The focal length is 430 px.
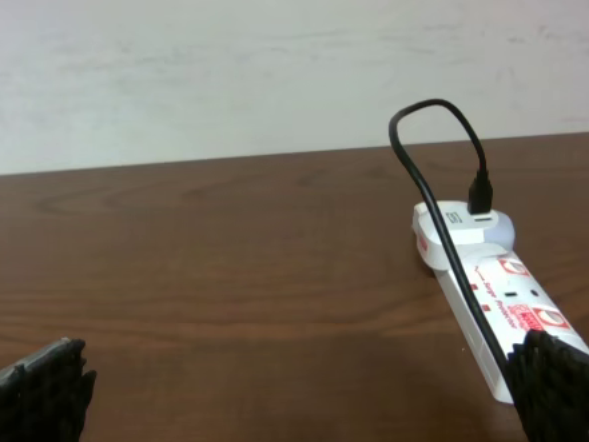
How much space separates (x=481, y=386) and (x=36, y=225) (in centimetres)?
48.4

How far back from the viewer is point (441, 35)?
0.550m

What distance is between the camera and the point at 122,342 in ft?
1.081

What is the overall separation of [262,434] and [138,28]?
1.616 feet

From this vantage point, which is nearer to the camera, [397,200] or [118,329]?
[118,329]

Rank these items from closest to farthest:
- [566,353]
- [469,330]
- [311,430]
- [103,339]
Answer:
[566,353] → [311,430] → [469,330] → [103,339]

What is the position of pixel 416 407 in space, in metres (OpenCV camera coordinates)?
(0.074, 0.113, 0.263)

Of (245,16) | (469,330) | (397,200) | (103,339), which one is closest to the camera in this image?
(469,330)

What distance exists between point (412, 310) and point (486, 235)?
7.9cm

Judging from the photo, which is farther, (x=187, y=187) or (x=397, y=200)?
(x=187, y=187)

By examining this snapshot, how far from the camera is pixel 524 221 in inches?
16.68

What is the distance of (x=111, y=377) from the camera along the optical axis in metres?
0.301

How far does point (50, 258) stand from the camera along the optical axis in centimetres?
43.5

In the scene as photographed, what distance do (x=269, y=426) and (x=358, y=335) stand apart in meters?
0.092

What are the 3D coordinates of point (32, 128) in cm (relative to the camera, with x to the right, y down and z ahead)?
(-36.6, -12.9, 59.6)

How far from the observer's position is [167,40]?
0.543 m

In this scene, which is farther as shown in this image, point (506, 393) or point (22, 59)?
point (22, 59)

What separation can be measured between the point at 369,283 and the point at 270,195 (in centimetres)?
19.3

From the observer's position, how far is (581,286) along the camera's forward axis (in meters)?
0.343

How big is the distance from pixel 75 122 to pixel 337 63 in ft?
1.204

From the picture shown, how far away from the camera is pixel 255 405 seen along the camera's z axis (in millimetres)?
274

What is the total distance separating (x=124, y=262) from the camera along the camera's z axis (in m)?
0.420

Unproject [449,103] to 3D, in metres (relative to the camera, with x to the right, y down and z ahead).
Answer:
(0.203, -0.155, 0.571)
